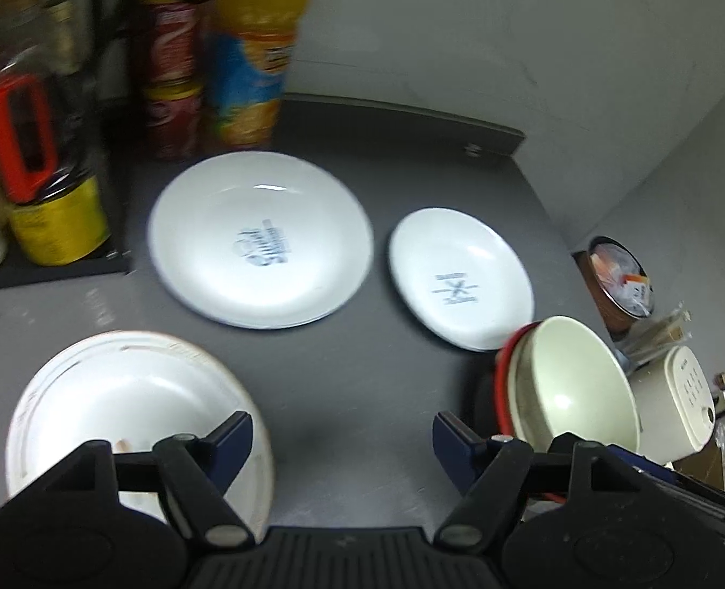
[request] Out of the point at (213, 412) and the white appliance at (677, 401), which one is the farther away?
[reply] The white appliance at (677, 401)
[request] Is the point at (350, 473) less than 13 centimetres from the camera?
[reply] No
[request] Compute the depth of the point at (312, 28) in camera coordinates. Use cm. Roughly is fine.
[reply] 37 centimetres
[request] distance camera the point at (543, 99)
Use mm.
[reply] 538 millimetres
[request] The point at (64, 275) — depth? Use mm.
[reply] 279 millimetres
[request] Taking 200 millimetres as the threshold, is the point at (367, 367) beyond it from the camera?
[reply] Yes
